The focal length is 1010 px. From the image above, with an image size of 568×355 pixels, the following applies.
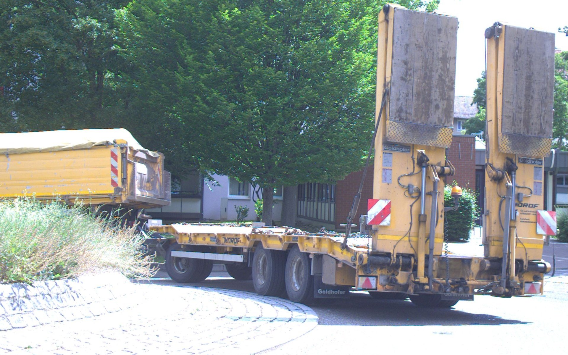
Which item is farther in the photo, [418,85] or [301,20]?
[301,20]

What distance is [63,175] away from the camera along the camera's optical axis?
67.1 ft

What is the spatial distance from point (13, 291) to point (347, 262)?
4110 millimetres

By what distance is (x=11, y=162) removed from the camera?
20688mm

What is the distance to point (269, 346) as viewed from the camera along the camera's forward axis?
29.5 feet

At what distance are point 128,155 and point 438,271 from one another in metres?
10.4

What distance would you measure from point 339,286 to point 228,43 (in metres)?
12.4

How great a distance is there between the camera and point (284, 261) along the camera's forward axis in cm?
1399

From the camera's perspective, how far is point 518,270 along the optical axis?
1162cm

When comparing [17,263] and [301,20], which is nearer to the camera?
[17,263]

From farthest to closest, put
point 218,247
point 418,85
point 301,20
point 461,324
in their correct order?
point 301,20 → point 218,247 → point 461,324 → point 418,85

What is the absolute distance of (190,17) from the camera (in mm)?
24211

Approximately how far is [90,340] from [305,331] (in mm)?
2409

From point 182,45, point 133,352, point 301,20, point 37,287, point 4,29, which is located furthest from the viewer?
point 4,29

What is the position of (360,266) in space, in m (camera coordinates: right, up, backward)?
(0.87, -1.02, -11.34)

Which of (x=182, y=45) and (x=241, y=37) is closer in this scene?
(x=241, y=37)

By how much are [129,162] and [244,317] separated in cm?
984

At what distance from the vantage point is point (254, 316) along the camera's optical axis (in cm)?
1132

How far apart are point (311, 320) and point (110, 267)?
2356 millimetres

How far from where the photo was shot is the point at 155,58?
24996 mm

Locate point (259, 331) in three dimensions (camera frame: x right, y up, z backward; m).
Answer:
(-0.22, -1.54, -9.92)

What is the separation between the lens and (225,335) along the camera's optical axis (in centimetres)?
946

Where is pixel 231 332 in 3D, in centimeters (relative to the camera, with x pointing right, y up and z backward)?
(-49, -152, -982)
